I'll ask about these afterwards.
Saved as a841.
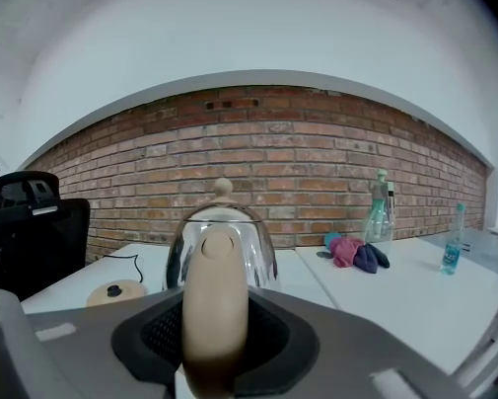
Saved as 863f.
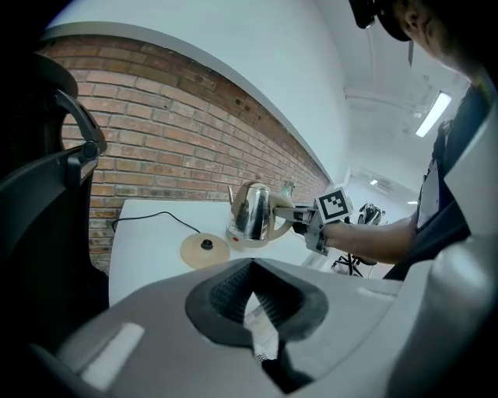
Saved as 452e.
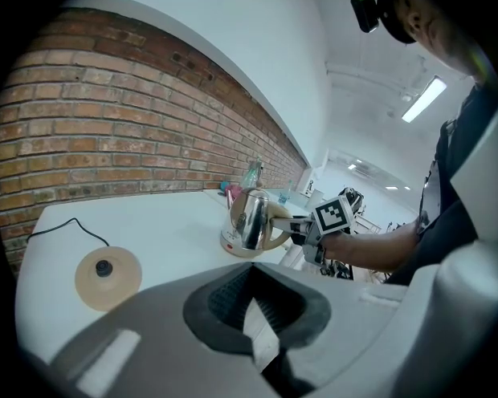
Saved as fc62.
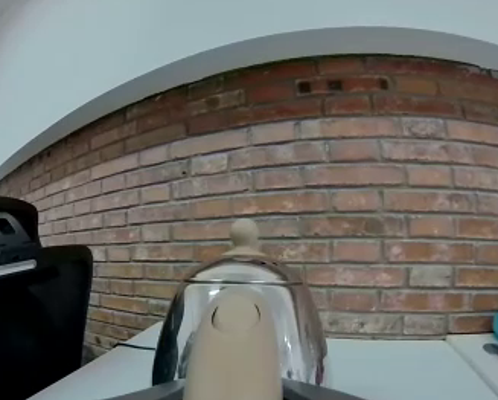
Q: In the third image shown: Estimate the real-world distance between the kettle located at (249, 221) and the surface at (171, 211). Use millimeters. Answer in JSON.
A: {"estimate_mm": 342}
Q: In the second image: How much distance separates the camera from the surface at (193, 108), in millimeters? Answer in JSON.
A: {"estimate_mm": 449}
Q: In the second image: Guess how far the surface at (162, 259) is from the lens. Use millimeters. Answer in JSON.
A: {"estimate_mm": 256}
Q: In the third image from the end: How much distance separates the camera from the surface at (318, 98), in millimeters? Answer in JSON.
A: {"estimate_mm": 853}
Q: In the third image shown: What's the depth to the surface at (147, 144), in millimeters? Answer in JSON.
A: {"estimate_mm": 405}
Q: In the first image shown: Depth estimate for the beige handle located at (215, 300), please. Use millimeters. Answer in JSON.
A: {"estimate_mm": 64}
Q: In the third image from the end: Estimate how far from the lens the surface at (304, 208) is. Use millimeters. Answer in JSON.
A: {"estimate_mm": 285}
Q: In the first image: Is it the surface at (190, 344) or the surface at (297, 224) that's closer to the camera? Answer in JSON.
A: {"estimate": "surface at (190, 344)"}
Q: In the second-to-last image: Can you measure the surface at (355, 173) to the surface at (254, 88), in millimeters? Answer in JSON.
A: {"estimate_mm": 6492}
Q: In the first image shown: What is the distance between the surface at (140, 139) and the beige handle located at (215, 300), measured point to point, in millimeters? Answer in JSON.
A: {"estimate_mm": 806}
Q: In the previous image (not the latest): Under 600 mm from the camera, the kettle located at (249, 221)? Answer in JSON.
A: {"estimate": true}
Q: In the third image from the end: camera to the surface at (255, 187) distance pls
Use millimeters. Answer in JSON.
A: {"estimate_mm": 344}
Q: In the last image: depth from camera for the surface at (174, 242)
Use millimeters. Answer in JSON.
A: {"estimate_mm": 644}
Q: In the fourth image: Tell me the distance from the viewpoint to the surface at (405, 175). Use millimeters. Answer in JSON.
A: {"estimate_mm": 501}
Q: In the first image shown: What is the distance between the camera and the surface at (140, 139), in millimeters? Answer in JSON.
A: {"estimate_mm": 589}
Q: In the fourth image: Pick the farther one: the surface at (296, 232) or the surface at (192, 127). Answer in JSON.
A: {"estimate": "surface at (192, 127)"}
